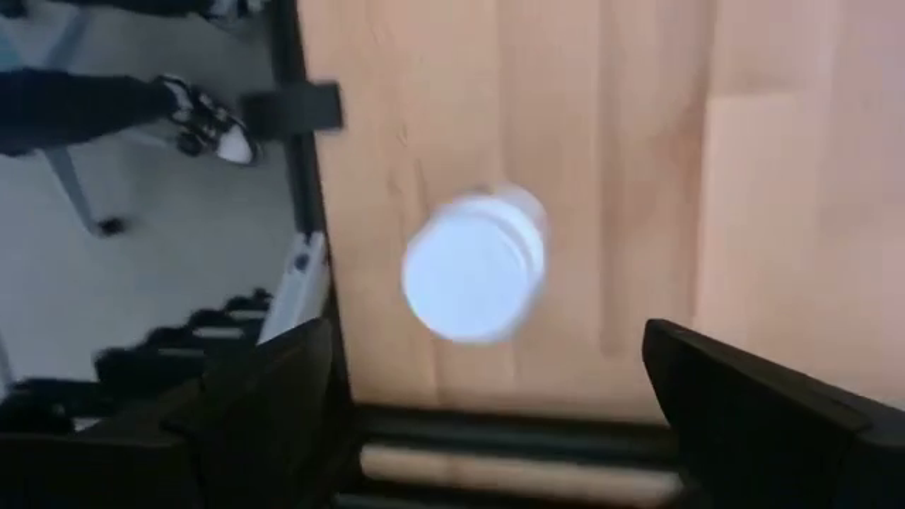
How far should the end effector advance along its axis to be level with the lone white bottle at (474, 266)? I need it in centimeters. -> 4.3 cm
